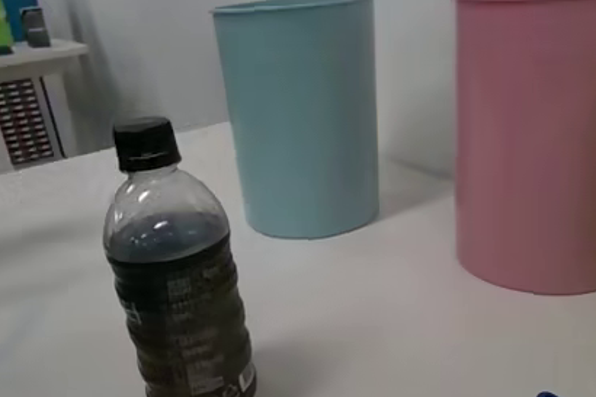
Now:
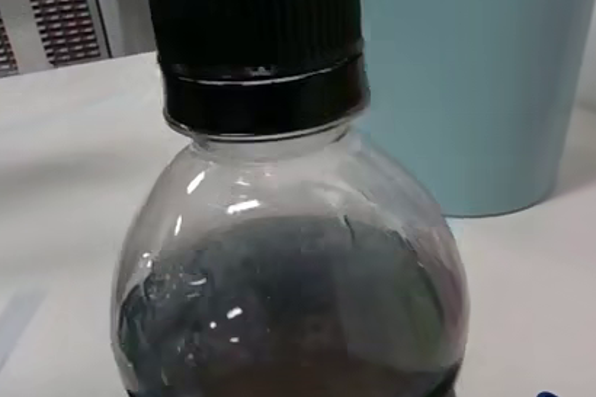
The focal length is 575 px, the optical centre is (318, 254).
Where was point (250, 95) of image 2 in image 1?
[143, 160]
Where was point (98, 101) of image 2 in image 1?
[66, 188]
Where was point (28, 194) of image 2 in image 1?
[24, 250]
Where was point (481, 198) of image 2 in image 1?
[321, 226]
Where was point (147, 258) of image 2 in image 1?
[116, 212]
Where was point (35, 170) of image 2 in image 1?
[26, 236]
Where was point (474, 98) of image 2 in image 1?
[304, 165]
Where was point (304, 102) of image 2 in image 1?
[158, 161]
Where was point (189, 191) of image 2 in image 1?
[128, 190]
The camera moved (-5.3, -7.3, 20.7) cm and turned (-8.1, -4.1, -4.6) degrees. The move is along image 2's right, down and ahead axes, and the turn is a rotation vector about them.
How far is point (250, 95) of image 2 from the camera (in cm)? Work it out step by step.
Match in image 1: (143, 160)
Lens distortion: small
With the camera's turn undone = (143, 160) rotated by (8.1, 4.1, 4.6) degrees = (193, 64)
Disparity in x = 193 − 250 = -57 px
Pixels from centre = 193 − 318 = -125 px
Depth = (focal length × move right − pixels from centre × move ahead) ÷ disparity = (575 × (-5.3) − (-125) × 20.7) ÷ (-57) = (-3047.5 − (-2587.5)) ÷ (-57) = -460 ÷ (-57) = 8.1 cm
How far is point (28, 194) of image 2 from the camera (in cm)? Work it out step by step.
Match in image 1: (24, 250)
Lens distortion: small
With the camera's turn undone = (24, 250) rotated by (8.1, 4.1, 4.6) degrees = (75, 148)
Disparity in x = 75 − 28 = 47 px
Pixels from centre = 75 − 318 = -243 px
Depth = (focal length × move right − pixels from centre × move ahead) ÷ disparity = (575 × (-5.3) − (-243) × 20.7) ÷ 47 = (-3047.5 − (-5030.1)) ÷ 47 = 1982.6 ÷ 47 = 42.2 cm
